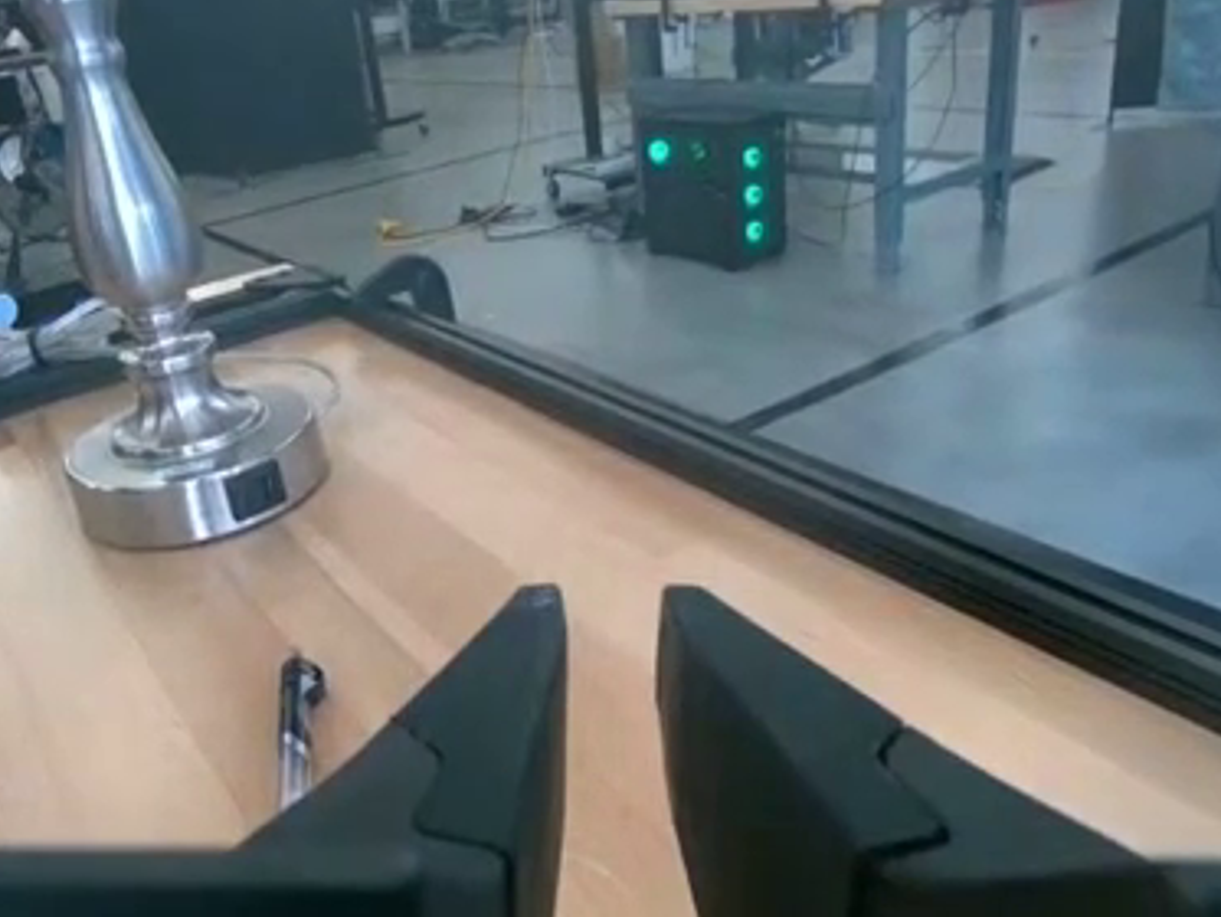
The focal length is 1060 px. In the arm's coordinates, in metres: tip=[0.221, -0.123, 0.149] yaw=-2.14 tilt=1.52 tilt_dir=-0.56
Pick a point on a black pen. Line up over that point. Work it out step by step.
Black pen: at (292, 722)
Spot straight below the gripper: below the image
Offset right in the image: about -0.106 m
Offset up in the image: about 0.198 m
Image right, in the arm's axes = (cos(yaw), sin(yaw)) = (cos(-2.14), sin(-2.14)) = (-0.539, -0.842)
Image up, in the arm's axes = (-sin(yaw), cos(yaw)) = (0.842, -0.539)
Move = offset right * image right + offset up * image up = -0.106 * (-0.539, -0.842) + 0.198 * (0.842, -0.539) = (0.224, -0.017) m
Target = tip + move = (0.221, -0.123) + (0.224, -0.017) = (0.445, -0.140) m
Length of the move = sqrt(0.224^2 + (-0.017)^2) = 0.225 m
Lined up already (within 0.02 m)? 0.225 >= 0.02, so no
